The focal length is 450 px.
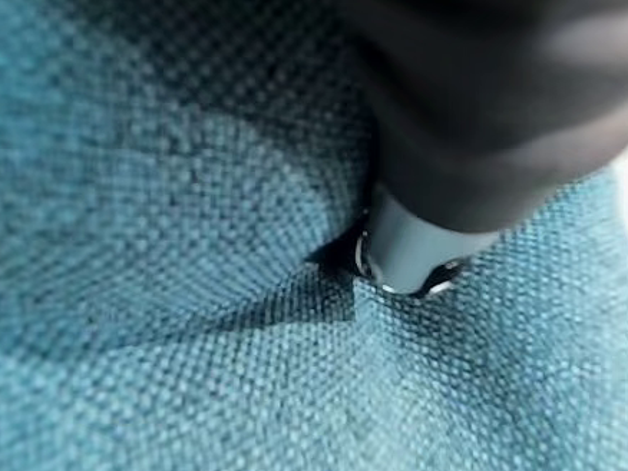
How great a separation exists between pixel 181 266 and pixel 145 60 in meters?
0.032

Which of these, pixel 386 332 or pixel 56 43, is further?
pixel 386 332

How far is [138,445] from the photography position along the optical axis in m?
0.071

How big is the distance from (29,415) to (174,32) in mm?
63

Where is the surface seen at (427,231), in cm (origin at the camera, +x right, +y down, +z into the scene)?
(1.9, -0.1, 8.0)

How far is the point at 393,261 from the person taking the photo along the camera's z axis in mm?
85

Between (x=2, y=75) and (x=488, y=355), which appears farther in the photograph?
(x=488, y=355)

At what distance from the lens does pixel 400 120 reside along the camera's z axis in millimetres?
67

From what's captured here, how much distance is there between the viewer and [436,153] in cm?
6.8

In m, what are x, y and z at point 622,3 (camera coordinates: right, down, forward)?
(0.030, -0.023, 0.047)

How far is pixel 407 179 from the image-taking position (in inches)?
2.98

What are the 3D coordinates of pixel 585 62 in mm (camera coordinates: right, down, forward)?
(28, -18, 51)

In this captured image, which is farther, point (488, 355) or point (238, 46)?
point (488, 355)

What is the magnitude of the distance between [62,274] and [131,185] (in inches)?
0.68

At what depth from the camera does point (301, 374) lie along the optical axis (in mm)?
84

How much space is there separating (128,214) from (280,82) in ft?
0.100

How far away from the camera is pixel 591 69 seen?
5.2 cm

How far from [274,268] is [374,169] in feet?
0.083

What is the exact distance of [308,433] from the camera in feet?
0.267

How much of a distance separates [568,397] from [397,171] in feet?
0.185

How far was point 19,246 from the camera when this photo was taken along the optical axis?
6.0cm
